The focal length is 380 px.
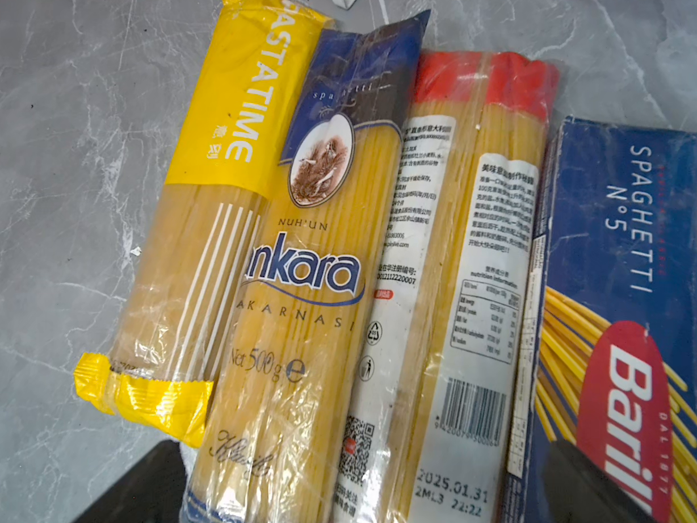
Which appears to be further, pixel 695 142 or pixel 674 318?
pixel 695 142

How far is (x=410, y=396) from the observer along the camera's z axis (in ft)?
0.549

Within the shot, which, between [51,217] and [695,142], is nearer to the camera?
[695,142]

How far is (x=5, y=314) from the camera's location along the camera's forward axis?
0.273 m

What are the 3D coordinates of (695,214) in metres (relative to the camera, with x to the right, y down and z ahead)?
(0.152, -0.019, 0.159)

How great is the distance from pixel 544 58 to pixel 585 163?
0.323ft

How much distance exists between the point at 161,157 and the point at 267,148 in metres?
0.101

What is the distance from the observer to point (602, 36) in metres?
0.227

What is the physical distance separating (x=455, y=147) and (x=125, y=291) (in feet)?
0.724

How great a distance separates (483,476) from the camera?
158mm

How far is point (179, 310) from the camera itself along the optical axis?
20.0cm

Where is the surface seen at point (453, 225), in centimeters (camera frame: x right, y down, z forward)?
(5.1, -1.7, 18.3)

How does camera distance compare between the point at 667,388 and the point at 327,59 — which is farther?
the point at 327,59

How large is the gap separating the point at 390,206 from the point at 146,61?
0.253 metres

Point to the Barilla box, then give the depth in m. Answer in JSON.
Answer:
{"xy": [628, 265], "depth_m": 0.154}

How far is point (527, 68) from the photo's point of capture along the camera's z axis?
20.0 centimetres

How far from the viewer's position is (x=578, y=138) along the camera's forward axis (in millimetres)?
178

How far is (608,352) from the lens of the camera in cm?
14.6
